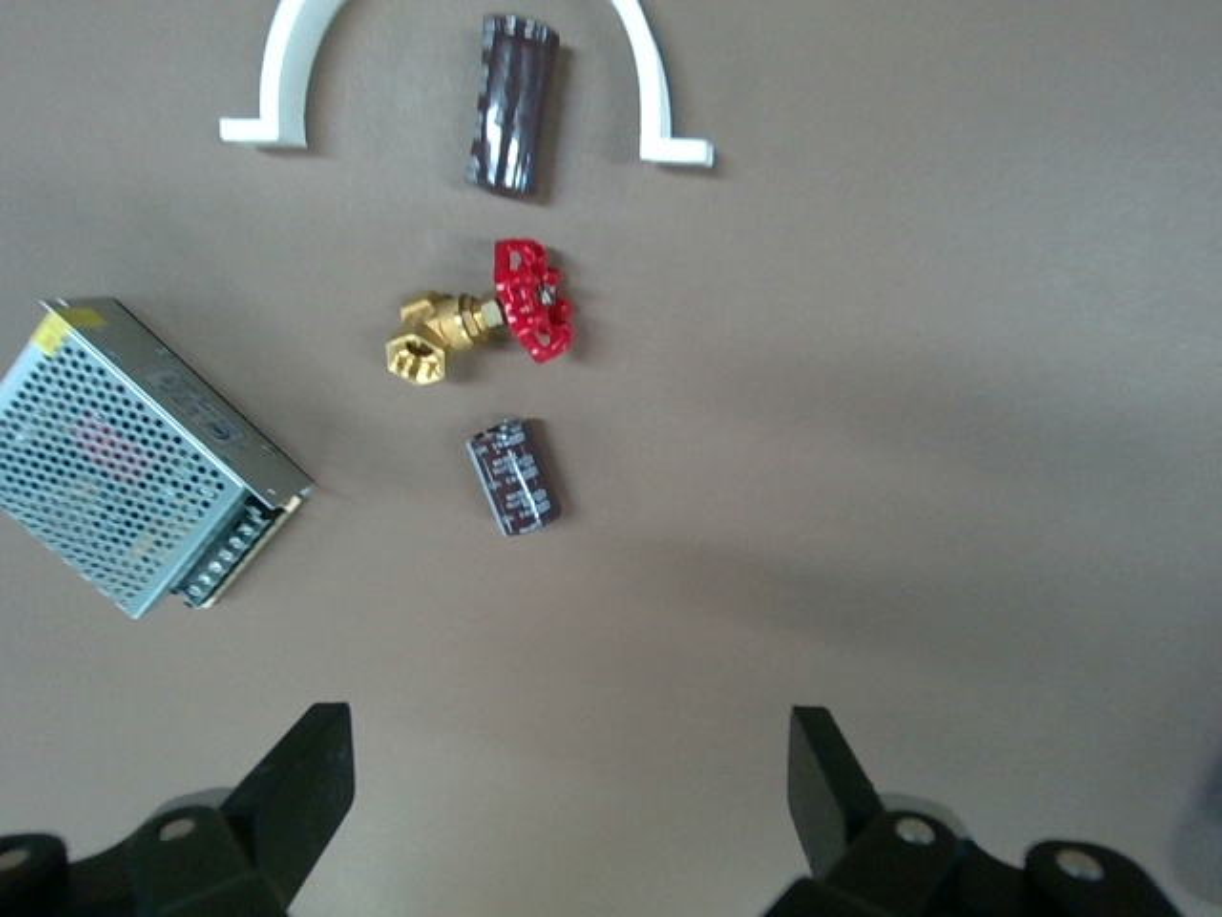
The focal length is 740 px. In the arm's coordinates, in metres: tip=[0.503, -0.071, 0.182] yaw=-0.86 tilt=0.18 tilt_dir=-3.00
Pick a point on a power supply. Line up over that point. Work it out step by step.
Power supply: pixel (140, 455)
Spot straight below the gripper: (635, 501)
Gap right in the image ≈ -0.223 m
Gap up in the image ≈ 0.028 m
Image right, in the arm's axes = (cos(yaw), sin(yaw)) = (cos(-0.86), sin(-0.86)) = (0.652, -0.758)
Image up, in the arm's axes = (-sin(yaw), cos(yaw)) = (0.758, 0.652)
Move = gap right × image right + gap up × image up = -0.223 × (0.652, -0.758) + 0.028 × (0.758, 0.652) = (-0.124, 0.187) m
New position = tip + move = (0.503, -0.071) + (-0.124, 0.187) = (0.379, 0.116) m
Length of the move = √((-0.124)² + 0.187²) = 0.224 m
Already lined up (within 0.02 m)? 0.224 ≥ 0.02, so no
